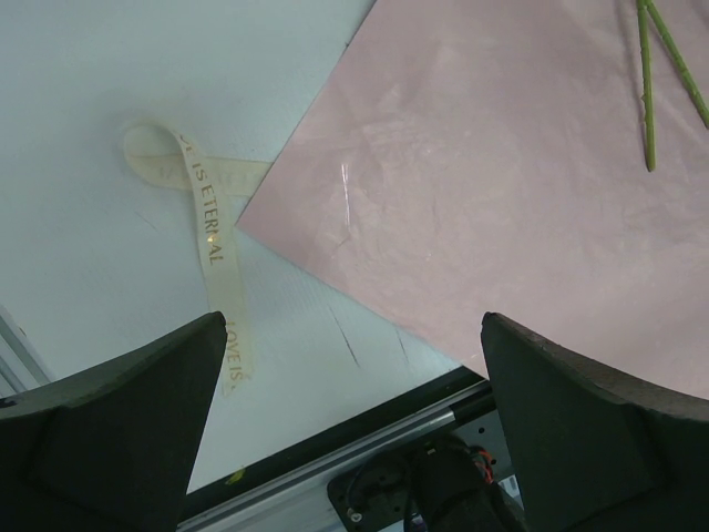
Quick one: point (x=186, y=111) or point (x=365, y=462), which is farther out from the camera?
Point (x=365, y=462)
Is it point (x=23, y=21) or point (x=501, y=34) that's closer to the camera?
Point (x=23, y=21)
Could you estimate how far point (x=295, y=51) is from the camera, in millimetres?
285 mm
